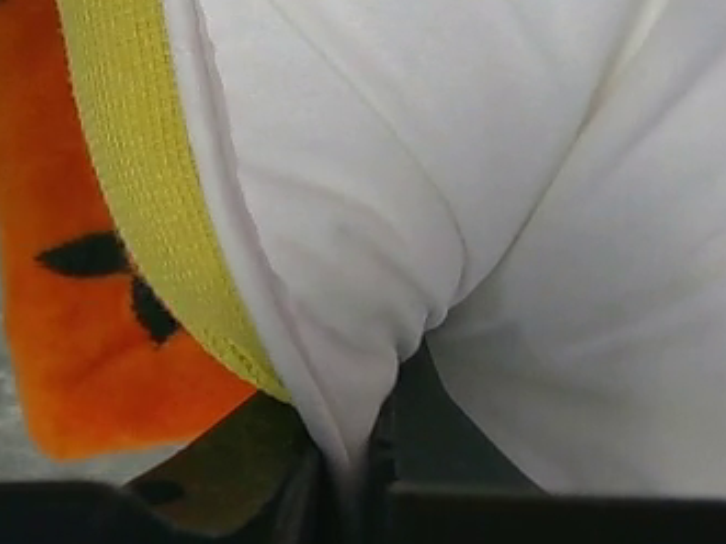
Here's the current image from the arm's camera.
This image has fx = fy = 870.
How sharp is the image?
It is rather soft and low in detail.
I'd like the distance from the camera to the point at <556, 34>. In millimetres, please.
around 144 millimeters
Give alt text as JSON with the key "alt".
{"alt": "White fabric gathered at a dark gripper, beside a yellow band and orange material with dark leaf shapes"}
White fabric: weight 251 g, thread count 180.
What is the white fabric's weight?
The white fabric weighs 251 g.
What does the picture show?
A close-up of bunched white fabric between dark gripper jaws, next to a yellow woven band and orange material with dark leaf-like shapes.
